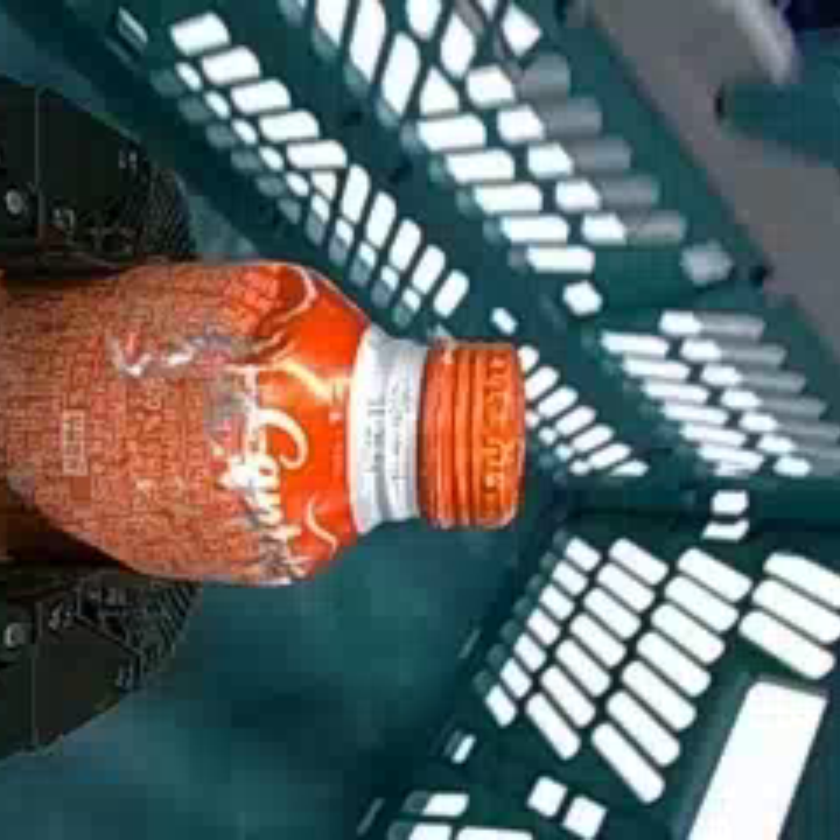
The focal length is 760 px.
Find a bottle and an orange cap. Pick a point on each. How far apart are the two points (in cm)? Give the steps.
Bottle: pixel (173, 418), depth: about 13.4 cm
Orange cap: pixel (470, 453), depth: about 14.1 cm
Difference in the image plane: about 5.3 cm
Depth difference = 14.1 - 13.4 = 0.7 cm
Distance = sqrt(difference in the image plane^2 + depth difference^2) = sqrt(5.3^2 + 0.7^2) = 5.3 cm
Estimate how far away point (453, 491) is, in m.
0.143
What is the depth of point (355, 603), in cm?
35.3
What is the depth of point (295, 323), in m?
0.138
